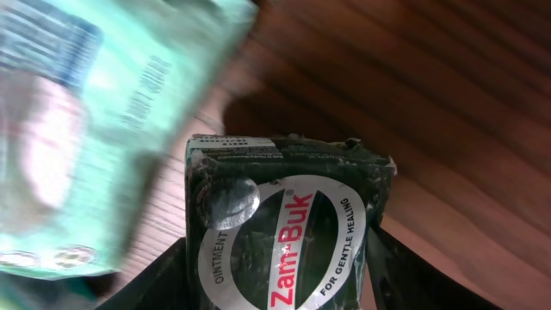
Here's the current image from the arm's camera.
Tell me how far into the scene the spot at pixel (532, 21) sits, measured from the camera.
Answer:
~0.092 meters.
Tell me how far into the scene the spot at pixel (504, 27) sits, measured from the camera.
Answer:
~0.093 meters.
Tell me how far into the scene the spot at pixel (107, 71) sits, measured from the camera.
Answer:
~0.070 meters.
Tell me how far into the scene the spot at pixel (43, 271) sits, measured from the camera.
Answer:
~0.097 meters.
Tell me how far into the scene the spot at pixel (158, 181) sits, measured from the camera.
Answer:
~0.116 meters.
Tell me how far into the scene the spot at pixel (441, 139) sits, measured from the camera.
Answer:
~0.105 meters.
